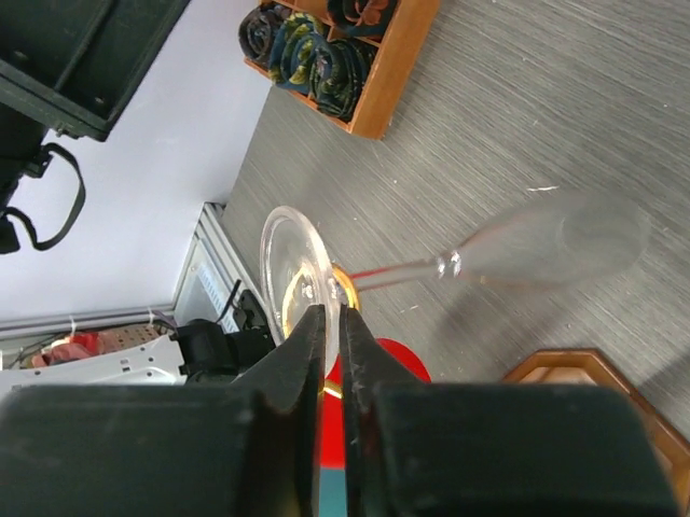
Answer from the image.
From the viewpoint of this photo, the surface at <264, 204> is 66.0 centimeters away.
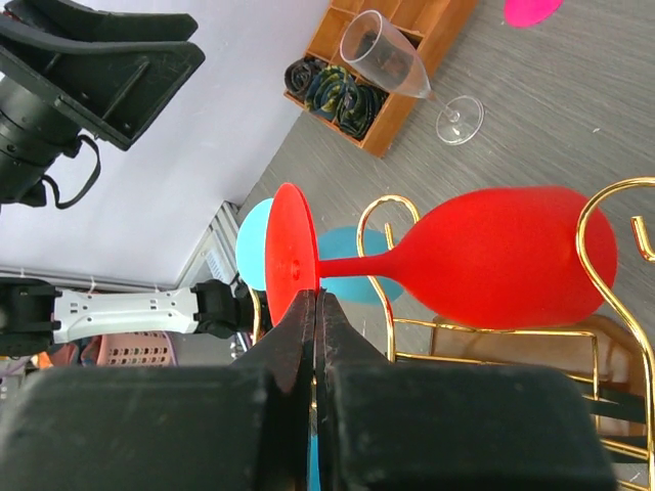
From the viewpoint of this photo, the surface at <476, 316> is 19.6 centimeters away.
